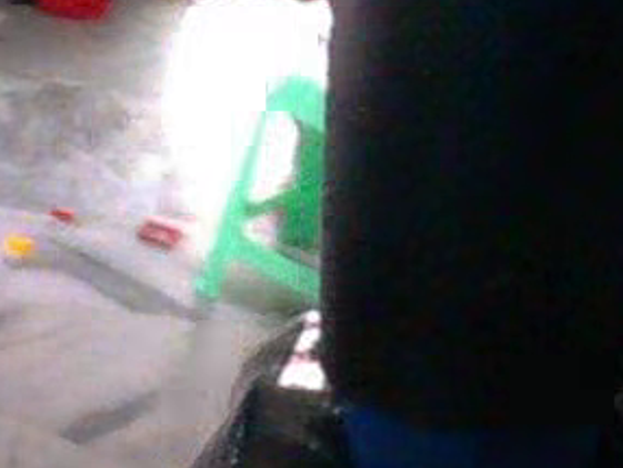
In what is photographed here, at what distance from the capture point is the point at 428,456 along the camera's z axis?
0.209 ft

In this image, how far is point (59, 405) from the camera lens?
1193 mm

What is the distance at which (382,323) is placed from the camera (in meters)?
0.063

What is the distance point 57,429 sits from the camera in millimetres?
1155

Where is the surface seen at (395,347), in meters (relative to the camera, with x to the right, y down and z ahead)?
(0.006, 0.008, 0.063)

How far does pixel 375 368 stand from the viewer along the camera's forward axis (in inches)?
2.51

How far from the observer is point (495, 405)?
2.42 inches

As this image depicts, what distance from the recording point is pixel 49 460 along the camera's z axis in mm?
1106

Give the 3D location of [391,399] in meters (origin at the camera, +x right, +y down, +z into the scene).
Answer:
(0.006, 0.012, 0.064)

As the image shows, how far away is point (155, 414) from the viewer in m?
1.212

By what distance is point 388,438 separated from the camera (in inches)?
2.54

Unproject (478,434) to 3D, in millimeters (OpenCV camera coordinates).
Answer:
(12, 15, 63)
